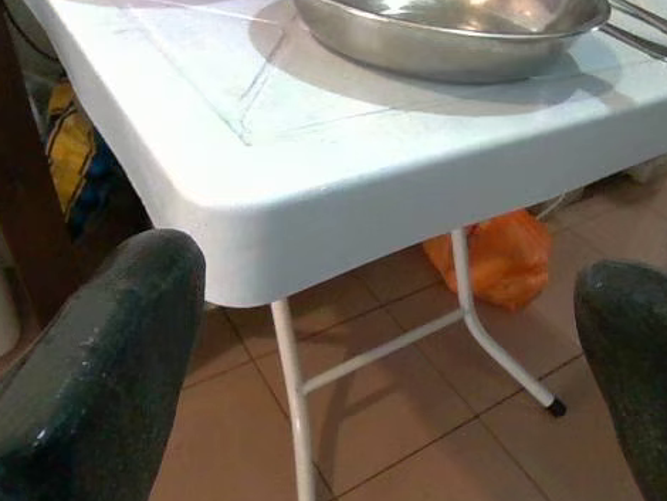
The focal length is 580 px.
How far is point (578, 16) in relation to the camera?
28.3 cm

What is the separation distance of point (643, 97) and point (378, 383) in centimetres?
82.5

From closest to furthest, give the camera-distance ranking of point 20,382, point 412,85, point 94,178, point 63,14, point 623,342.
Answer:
point 20,382 → point 623,342 → point 412,85 → point 63,14 → point 94,178

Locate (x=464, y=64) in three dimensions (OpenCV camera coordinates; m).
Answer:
(0.057, -0.080, 0.244)

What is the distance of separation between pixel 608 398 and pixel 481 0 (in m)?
0.281

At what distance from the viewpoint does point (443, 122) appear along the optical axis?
22.3cm

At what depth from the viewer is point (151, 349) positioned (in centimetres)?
7.5

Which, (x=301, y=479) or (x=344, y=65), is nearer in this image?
(x=344, y=65)

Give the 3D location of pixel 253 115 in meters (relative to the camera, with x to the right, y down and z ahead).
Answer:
(-0.030, -0.051, 0.217)

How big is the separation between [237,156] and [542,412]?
952 mm

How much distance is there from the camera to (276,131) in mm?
208

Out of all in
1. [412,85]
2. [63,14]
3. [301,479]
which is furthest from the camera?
[301,479]

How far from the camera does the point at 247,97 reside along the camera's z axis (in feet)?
0.747

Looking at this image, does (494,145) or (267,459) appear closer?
(494,145)

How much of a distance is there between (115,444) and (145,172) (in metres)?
0.176

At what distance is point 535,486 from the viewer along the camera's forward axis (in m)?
0.902

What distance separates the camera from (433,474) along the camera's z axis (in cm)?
90.3

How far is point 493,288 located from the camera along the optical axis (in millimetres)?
1157

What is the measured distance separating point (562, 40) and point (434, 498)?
788 mm

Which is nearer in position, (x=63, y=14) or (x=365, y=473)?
(x=63, y=14)

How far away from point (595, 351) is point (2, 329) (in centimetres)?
108.1

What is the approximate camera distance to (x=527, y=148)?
221 mm

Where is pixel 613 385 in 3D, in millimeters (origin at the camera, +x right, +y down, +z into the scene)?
(42, 20, 86)
